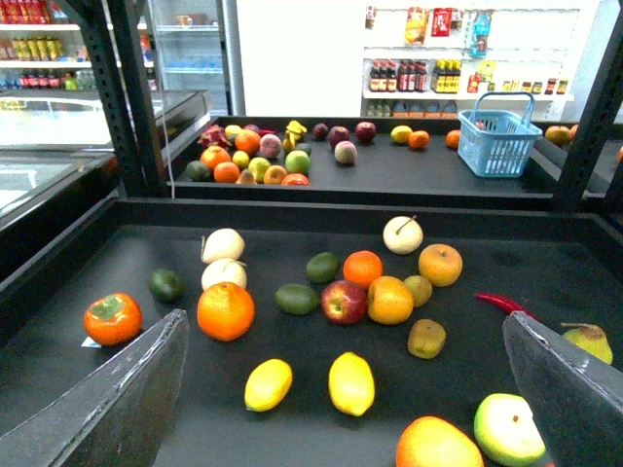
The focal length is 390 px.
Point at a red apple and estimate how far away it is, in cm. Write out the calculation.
Position in the image: (342, 301)
Edges: (320, 302), (366, 302)
Span in the image = 366 − 320 = 46 px
Real span ≈ 8.0 cm
Depth = focal length × real span / span in the image = 390 × 8.0 / 46 = 67.8 cm
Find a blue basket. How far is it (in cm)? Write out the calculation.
Position in the image: (498, 140)
Edges: (460, 135), (542, 135)
Span in the image = 542 − 460 = 82 px
Real span ≈ 27.1 cm
Depth = focal length × real span / span in the image = 390 × 27.1 / 82 = 128.9 cm
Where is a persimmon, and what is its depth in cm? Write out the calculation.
Position in the image: (112, 317)
Edges: (105, 297), (120, 343)
Span in the image = √((120 − 105)² + (343 − 297)²) = 48 px
Real span ≈ 8.1 cm
Depth = focal length × real span / span in the image = 390 × 8.1 / 48 = 65.8 cm
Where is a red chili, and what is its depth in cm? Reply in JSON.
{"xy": [502, 303], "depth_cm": 72.6}
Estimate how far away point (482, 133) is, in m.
1.232
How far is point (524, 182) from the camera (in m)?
1.271
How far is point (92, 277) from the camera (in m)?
0.821
